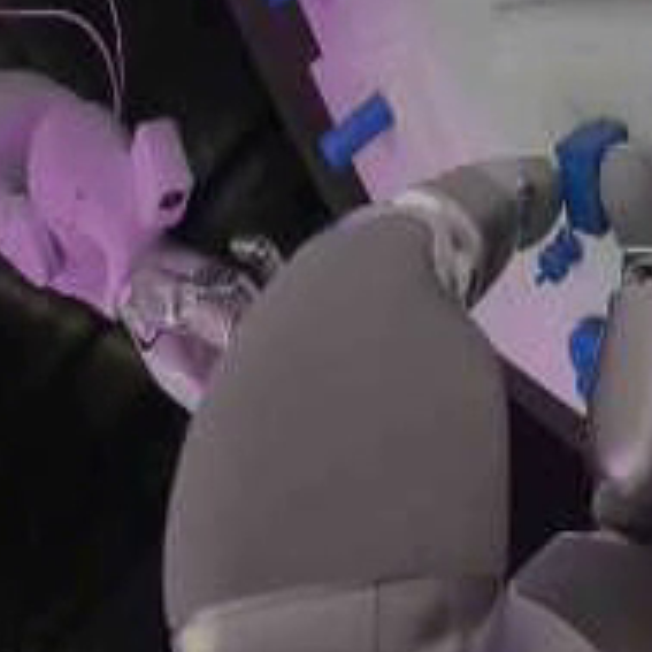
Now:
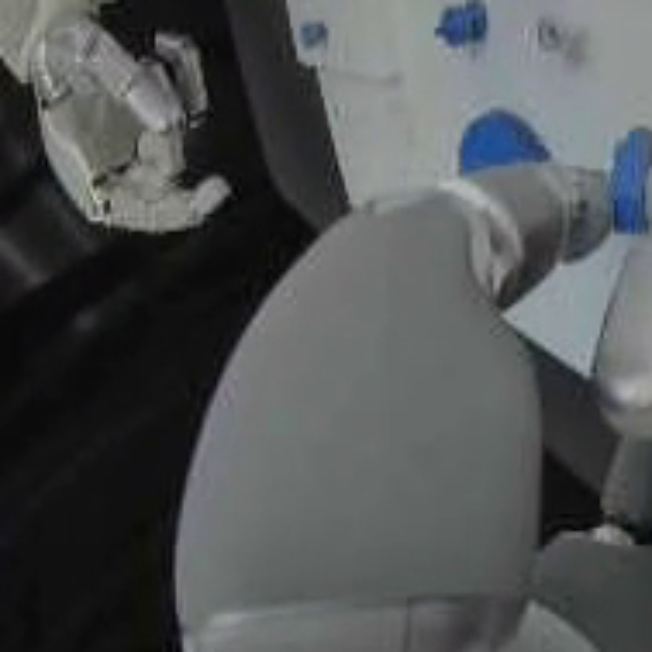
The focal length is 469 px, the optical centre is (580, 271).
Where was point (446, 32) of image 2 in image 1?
[548, 273]
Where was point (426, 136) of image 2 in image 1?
[529, 305]
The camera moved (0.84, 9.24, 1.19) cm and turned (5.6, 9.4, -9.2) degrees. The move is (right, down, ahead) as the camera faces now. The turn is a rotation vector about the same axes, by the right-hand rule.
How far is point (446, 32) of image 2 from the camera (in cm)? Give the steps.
Match in image 1: (548, 273)
Lens distortion: too large to triangulate
Depth ≈ 17.7 cm
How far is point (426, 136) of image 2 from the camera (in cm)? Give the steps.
Match in image 1: (529, 305)
Lens distortion: too large to triangulate
Depth ≈ 24.5 cm
